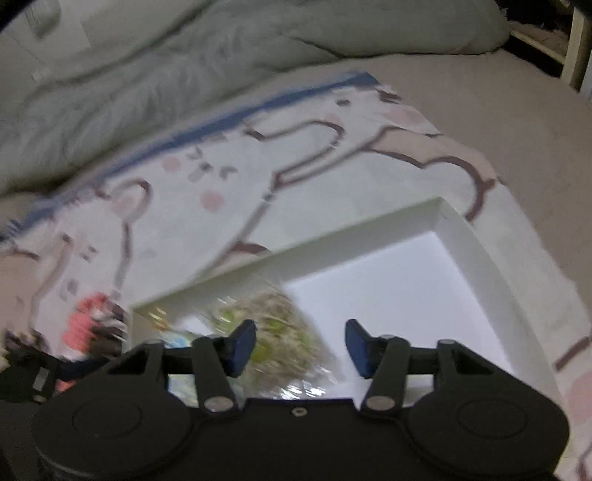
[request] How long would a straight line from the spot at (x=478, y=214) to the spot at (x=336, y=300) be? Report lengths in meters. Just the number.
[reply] 0.18
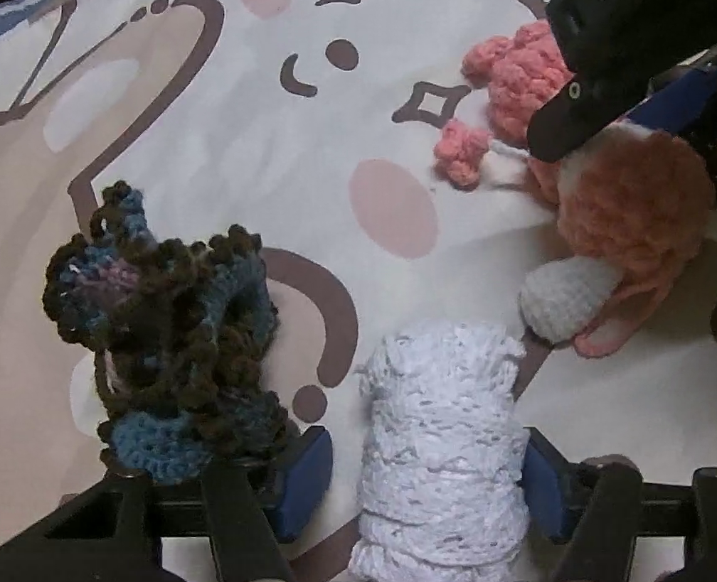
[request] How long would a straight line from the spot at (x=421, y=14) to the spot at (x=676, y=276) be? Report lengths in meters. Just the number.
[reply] 0.18
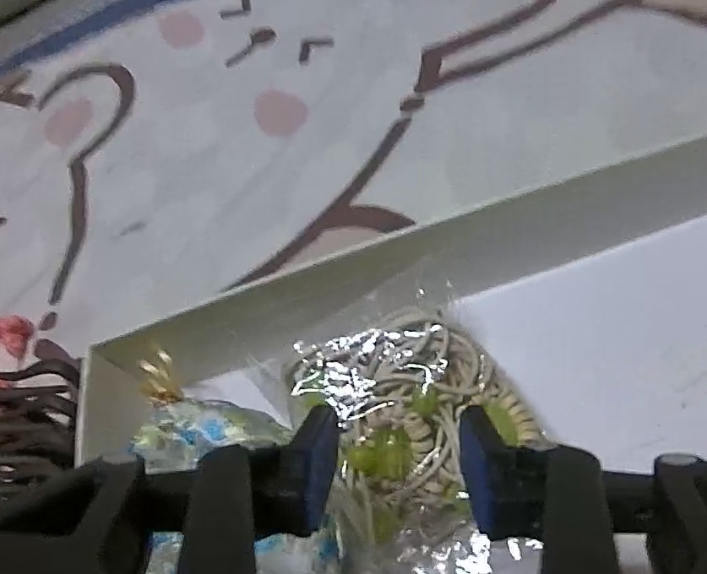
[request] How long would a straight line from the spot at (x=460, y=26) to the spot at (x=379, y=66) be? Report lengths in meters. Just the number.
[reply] 0.05
